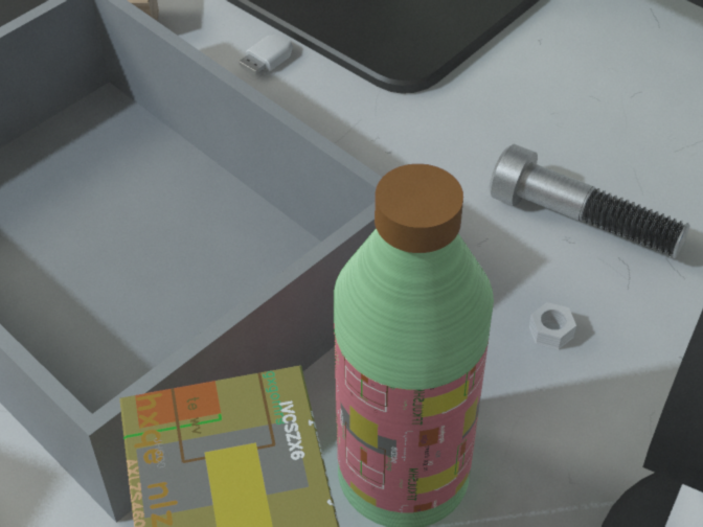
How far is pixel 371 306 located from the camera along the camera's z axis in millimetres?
430

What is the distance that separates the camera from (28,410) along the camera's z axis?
53.3 centimetres

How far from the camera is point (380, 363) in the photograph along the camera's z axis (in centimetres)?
43.8

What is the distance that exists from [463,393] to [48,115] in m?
0.347

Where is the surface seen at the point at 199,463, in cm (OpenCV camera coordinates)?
(-5.0, 6.6, 39.5)

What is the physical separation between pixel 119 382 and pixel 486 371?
177 millimetres

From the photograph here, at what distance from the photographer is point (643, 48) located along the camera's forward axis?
2.418 ft

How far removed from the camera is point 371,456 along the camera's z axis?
1.608 ft

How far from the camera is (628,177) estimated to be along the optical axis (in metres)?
0.667

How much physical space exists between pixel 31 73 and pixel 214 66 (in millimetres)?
118

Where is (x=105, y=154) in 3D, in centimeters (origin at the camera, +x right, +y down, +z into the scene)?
(-13.9, -6.2, 67.6)

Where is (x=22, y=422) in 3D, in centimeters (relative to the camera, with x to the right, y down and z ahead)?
(-15.4, 7.5, 55.9)

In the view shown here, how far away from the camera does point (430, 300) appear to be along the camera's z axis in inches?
16.65

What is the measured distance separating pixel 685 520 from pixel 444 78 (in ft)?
1.167

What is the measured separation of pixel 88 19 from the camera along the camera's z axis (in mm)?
676

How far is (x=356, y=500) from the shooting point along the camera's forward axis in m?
0.528

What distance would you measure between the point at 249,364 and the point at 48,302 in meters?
0.130

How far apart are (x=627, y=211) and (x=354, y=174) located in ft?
0.488
